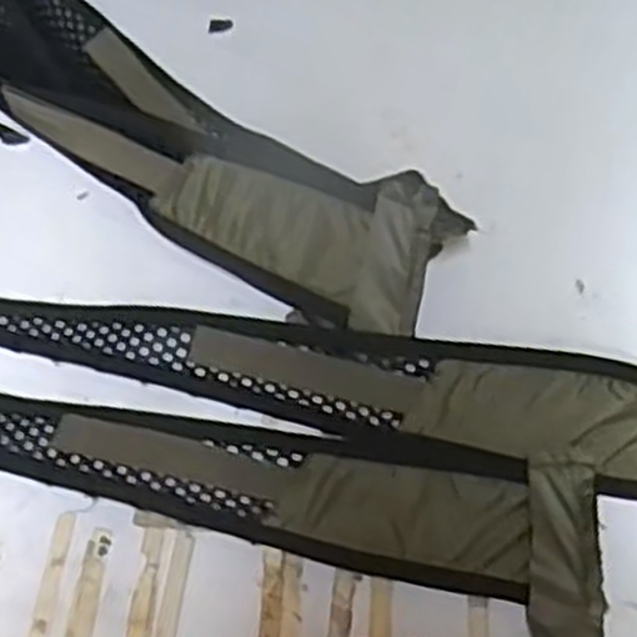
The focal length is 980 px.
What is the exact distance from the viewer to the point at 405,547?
1.543ft

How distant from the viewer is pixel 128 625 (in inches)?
18.13

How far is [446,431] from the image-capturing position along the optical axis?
498mm

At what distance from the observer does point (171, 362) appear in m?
0.528

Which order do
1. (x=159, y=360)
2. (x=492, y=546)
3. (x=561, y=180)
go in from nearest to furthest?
1. (x=492, y=546)
2. (x=159, y=360)
3. (x=561, y=180)

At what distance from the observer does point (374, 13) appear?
0.660 metres

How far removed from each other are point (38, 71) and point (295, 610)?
0.365 meters

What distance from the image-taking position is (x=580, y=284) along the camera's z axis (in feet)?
1.790

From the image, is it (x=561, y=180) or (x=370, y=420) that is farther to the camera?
(x=561, y=180)

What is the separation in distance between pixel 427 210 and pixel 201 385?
150 mm

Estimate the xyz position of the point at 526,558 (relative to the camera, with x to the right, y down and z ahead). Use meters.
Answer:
(0.099, 0.115, 0.463)

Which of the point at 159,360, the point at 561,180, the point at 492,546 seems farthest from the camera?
the point at 561,180

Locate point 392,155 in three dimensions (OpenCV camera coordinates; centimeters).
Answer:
(4.4, -9.6, 58.6)

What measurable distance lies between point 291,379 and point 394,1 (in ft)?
0.950

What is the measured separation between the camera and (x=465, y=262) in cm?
55.4

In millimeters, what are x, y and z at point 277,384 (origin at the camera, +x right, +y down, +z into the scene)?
(-21, 35, 519)

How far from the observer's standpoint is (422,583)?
1.533ft

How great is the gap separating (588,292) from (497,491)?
0.131 meters

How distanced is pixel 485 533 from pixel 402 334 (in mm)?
116

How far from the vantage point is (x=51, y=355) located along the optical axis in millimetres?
530

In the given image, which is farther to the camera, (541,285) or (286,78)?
(286,78)

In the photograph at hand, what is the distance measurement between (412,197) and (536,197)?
4.04 inches

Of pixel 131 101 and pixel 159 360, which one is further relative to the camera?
pixel 131 101
